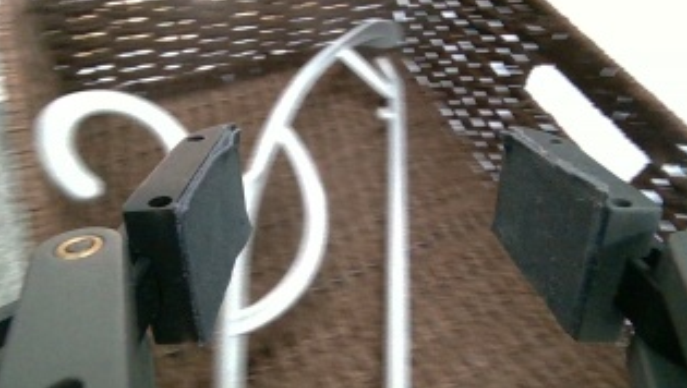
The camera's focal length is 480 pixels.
- Taking depth into account, what's the distance between the point at x=88, y=288 and the point at x=441, y=51?
A. 47.4 centimetres
B. 32.0 centimetres
- B
- What's the depth to the point at x=88, y=288?
A. 9.8 centimetres
B. 22.1 centimetres
C. 6.5 centimetres
D. 14.7 centimetres
- C
- Distance of the point at x=480, y=314 relative to the point at x=219, y=210?
A. 21.1 centimetres
B. 7.0 centimetres
C. 12.2 centimetres
D. 4.1 centimetres
- A
- How much larger is the depth of the point at x=441, y=51 than that of the point at x=570, y=262?
A. 25.5 centimetres
B. 53.2 centimetres
- A
